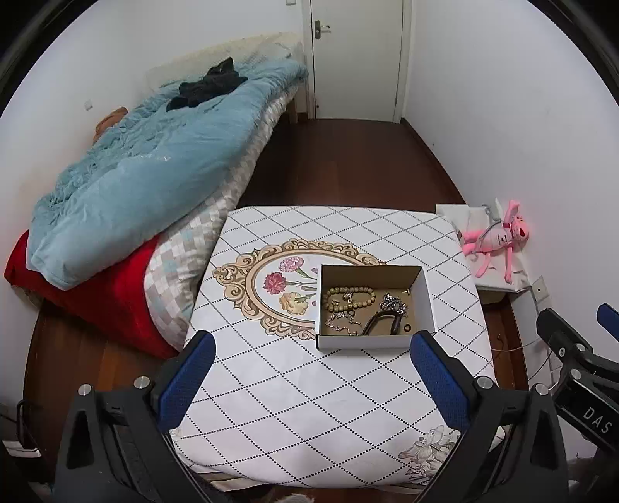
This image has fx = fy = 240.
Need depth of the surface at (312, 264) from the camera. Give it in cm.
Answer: About 47.2 centimeters
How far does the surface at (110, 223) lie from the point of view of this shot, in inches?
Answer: About 14.1 inches
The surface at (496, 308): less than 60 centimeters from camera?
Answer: No
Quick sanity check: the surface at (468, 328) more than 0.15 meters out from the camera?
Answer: Yes
